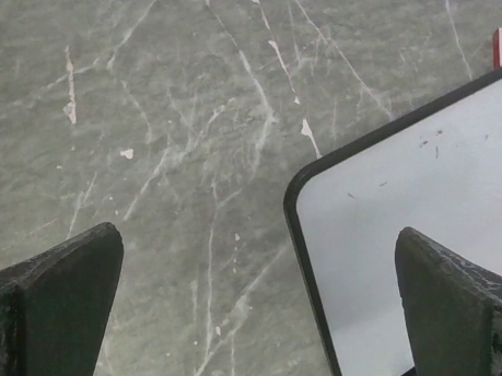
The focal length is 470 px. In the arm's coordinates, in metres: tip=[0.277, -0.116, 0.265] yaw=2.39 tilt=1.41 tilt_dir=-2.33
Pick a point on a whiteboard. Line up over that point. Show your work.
Whiteboard: pixel (491, 169)
Going straight down, the gripper lands at: (239, 361)
Gap right in the image ~ 0.155 m
Gap up in the image ~ 0.098 m
Image right, in the arm's axes = (cos(yaw), sin(yaw)) = (cos(2.39), sin(2.39)) = (-0.731, 0.683)
Image up, in the arm's axes = (-sin(yaw), cos(yaw)) = (-0.683, -0.731)
Move = gap right * image right + gap up * image up = 0.155 * (-0.731, 0.683) + 0.098 * (-0.683, -0.731) = (-0.180, 0.034) m
Target = tip + move = (0.277, -0.116) + (-0.180, 0.034) = (0.097, -0.082) m
Length of the move = sqrt((-0.180)**2 + 0.034**2) = 0.183 m
Lined up before the move (within 0.02 m)? 0.183 >= 0.02, so no
